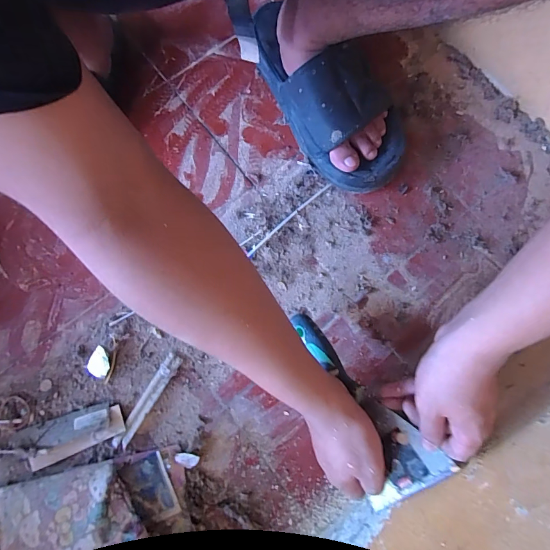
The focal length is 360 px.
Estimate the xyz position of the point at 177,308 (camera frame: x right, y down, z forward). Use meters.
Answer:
(-0.065, 0.022, 0.239)

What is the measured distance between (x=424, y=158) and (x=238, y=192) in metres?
0.26

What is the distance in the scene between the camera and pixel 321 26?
1.210 ft

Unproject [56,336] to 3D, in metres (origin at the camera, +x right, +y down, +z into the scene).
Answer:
(-0.268, 0.075, 0.441)

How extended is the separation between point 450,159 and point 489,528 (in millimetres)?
416

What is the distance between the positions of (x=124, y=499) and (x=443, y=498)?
31.0 centimetres

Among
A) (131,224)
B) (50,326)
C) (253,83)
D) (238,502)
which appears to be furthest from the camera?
(253,83)

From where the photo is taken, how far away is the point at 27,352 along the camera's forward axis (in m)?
0.44

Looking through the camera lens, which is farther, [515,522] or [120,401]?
[120,401]

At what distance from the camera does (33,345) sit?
0.44m

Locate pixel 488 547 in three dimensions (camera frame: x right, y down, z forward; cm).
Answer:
(14.2, 18.2, 24.0)

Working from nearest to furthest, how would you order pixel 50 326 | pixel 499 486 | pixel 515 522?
pixel 515 522 → pixel 499 486 → pixel 50 326

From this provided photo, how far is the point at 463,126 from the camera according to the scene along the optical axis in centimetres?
49.9

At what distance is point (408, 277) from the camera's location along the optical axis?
0.45 meters

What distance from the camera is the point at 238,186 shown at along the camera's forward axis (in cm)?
48.0

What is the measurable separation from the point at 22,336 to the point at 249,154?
36.7cm

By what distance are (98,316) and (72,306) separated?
0.04 meters

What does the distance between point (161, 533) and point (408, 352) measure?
34.0 cm

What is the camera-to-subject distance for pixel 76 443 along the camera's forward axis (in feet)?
1.31

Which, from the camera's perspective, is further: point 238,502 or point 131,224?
point 238,502

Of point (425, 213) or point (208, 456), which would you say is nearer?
point (208, 456)

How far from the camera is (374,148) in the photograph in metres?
0.45

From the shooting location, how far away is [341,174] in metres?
0.46
